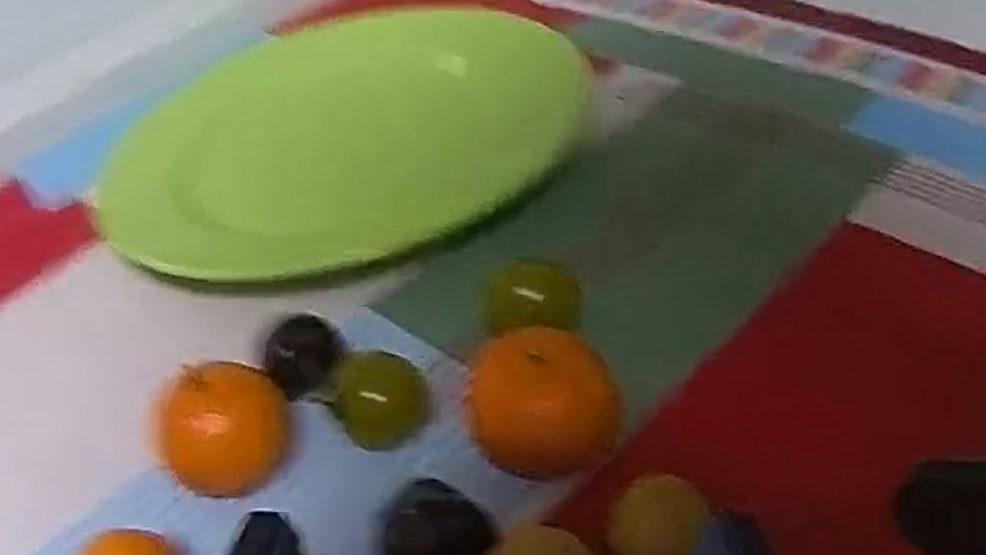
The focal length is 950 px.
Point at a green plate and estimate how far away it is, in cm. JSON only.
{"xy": [352, 141], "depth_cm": 41.2}
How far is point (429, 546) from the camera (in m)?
0.216
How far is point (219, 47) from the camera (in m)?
0.479
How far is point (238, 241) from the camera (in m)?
0.352
